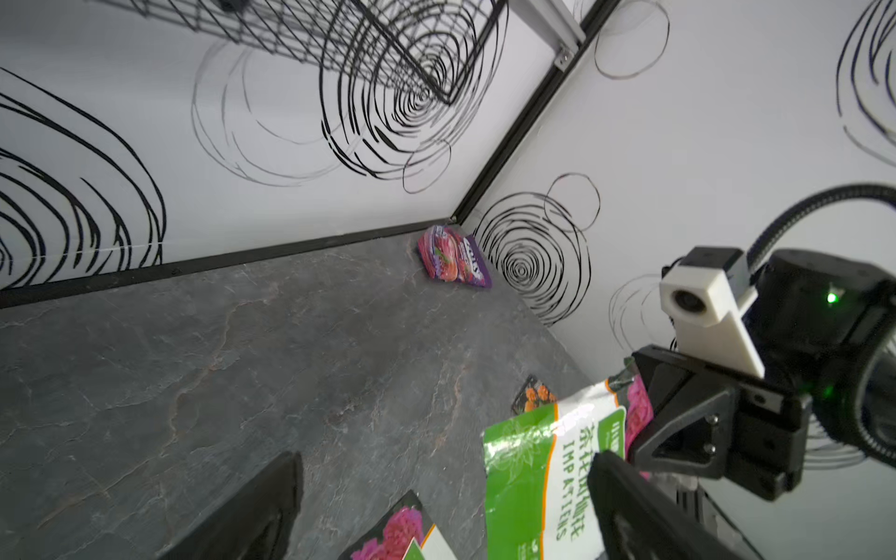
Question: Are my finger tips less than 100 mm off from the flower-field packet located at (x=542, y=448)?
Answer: yep

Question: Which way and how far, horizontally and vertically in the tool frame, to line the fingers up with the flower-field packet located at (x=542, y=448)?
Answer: right by 47 mm; down by 47 mm

